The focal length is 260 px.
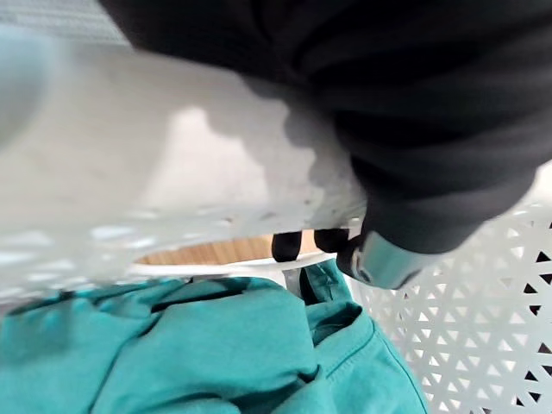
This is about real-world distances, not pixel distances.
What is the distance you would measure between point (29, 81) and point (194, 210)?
1.44 inches

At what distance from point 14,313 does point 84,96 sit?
12.0cm

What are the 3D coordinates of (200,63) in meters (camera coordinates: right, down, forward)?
(-0.017, -0.030, 0.053)

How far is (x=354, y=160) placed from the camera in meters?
0.06

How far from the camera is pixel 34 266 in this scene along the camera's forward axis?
0.08 meters

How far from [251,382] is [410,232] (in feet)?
0.32

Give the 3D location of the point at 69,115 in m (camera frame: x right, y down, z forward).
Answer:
(-0.040, -0.018, 0.048)

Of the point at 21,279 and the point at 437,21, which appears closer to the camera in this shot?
the point at 437,21

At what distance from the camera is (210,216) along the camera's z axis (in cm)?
6.8

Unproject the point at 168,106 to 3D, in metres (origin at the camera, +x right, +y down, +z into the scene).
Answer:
(-0.023, -0.021, 0.052)

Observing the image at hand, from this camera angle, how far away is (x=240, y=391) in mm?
112

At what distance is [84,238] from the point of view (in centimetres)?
6.6

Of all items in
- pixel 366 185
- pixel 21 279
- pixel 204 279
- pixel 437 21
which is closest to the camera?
pixel 437 21

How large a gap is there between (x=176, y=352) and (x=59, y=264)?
0.190ft

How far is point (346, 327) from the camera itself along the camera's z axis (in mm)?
149

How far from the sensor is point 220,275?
0.14 meters

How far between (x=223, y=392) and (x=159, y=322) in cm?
4.0

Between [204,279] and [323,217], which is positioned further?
[204,279]

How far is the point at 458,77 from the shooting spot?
39mm

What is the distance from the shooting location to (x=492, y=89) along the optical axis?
40 millimetres

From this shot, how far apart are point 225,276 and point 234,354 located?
1.49 inches

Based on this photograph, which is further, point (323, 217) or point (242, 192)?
point (323, 217)

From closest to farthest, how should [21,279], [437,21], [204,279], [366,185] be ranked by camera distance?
1. [437,21]
2. [366,185]
3. [21,279]
4. [204,279]
